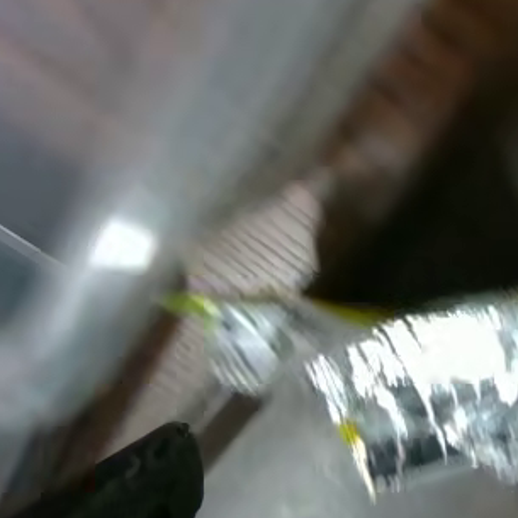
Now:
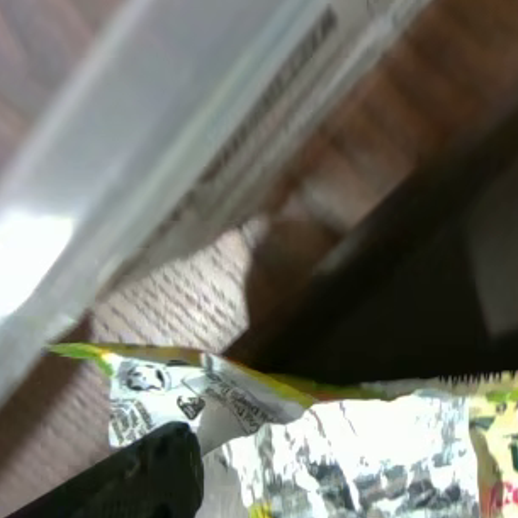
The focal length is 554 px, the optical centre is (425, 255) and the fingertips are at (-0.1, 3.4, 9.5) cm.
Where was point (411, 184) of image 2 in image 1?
[457, 118]
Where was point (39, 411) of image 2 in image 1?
[152, 356]
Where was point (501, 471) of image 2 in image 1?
out of view
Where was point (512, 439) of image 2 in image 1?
out of view
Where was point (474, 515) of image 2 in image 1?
out of view
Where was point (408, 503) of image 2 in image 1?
[479, 417]
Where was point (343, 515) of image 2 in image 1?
[422, 430]
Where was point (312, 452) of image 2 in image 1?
[388, 370]
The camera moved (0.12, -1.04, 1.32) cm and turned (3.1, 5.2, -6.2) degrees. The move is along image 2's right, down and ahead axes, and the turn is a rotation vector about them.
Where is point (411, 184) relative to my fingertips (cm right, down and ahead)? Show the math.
Same point in image 1: (457, 118)
Lens distortion: small
Corrected for the turn = (457, 118) rotated by (-3.1, -5.2, 6.2) degrees = (419, 151)
Parallax in y = 151 - 184 = -33 px
Pixels from centre = 151 - 255 = -104 px
Depth = (focal length × move down - pixels from centre × move ahead) / parallax = (554 × (-1.04) - (-104) × 1.32) / (-33) = (-576.16 - (-137.28)) / (-33) = -438.88 / (-33) = 13.3 cm
Right of the camera = (x - centre x) × depth / focal length = (411 - 425) × 13.3 / 554 = -0.3 cm
Down from the camera = (y - centre y) × depth / focal length = (184 - 255) × 13.3 / 554 = -1.7 cm
Offset = (right, down, depth) - fingertips = (-0.3, -1.7, 13.3) - (-0.1, 3.4, 9.5) = (-0.2, -5.1, 3.8) cm
Between the fingers? no
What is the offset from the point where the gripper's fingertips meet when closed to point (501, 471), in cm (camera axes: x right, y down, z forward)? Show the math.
Same point in image 1: out of view, so can't triangulate
Estimated depth ≈ 13.1 cm
Right of the camera = (x - centre x) × depth / focal length = (501 - 425) × 13.1 / 554 = 1.8 cm
Down from the camera = (y - centre y) × depth / focal length = (471 - 255) × 13.1 / 554 = 5.1 cm
Offset = (right, down, depth) - fingertips = (1.8, 5.1, 13.1) - (-0.1, 3.4, 9.5) = (1.9, 1.7, 3.6) cm
Between the fingers? no
